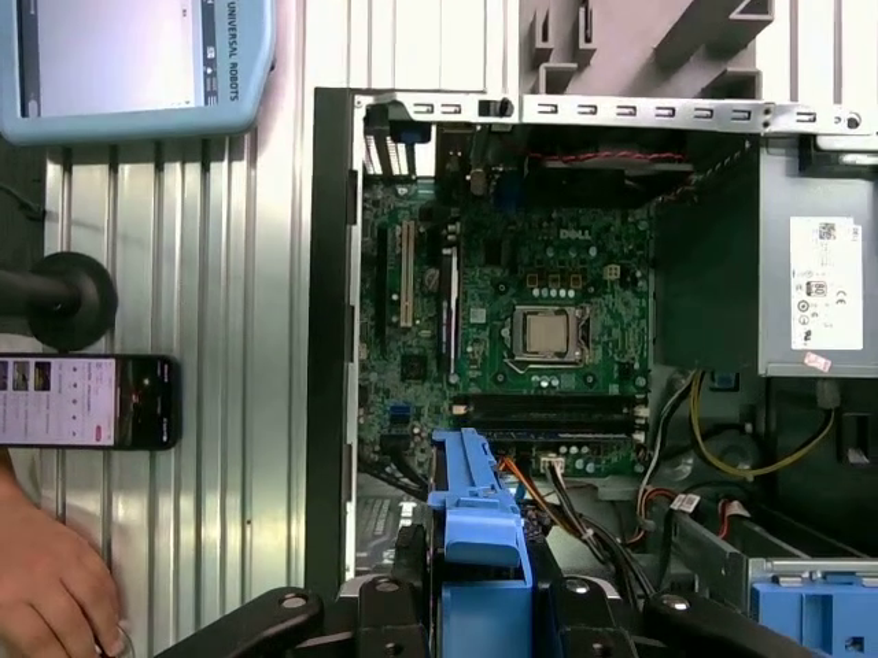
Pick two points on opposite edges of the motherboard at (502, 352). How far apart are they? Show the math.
Real size ≈ 19.7 cm
Opposite edges: (497, 451), (510, 212)
Apparent size = √((510 - 497)² + (451 - 212)²) = 239 px
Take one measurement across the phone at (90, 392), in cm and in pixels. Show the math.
Real size ≈ 7.7 cm
Opposite edges: (90, 355), (90, 447)
Apparent size = 447 - 355 = 92 px
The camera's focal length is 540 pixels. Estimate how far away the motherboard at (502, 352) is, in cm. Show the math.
Depth = focal length × real size / apparent size = 540 × 19.7 / 239 = 44.5 cm
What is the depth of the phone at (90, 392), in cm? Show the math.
Depth = focal length × real size / apparent size = 540 × 7.7 / 92 = 45.2 cm
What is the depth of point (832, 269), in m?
0.314
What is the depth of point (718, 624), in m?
0.099
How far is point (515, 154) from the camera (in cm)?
36.0
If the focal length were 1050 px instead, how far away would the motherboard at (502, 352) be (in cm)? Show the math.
Depth = focal length × real size / apparent size = 1050 × 19.7 / 239 = 86.5 cm
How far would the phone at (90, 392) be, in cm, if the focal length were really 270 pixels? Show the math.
Depth = focal length × real size / apparent size = 270 × 7.7 / 92 = 22.6 cm
